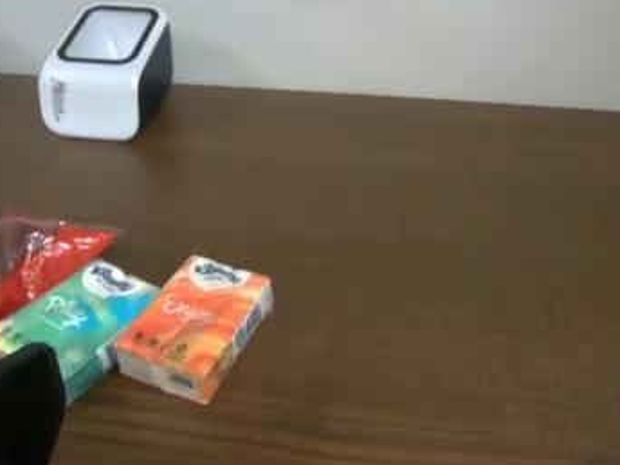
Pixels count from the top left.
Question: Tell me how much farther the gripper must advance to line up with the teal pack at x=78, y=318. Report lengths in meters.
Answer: 0.159 m

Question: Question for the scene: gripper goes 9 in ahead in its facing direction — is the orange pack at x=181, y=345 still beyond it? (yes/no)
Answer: no

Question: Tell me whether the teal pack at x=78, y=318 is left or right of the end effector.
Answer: left

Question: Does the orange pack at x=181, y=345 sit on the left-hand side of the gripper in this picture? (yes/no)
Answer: yes

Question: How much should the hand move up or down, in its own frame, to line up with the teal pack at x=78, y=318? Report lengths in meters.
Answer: down 0.121 m

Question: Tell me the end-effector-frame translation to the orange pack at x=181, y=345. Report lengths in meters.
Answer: left 0.079 m, then down 0.126 m, then forward 0.147 m

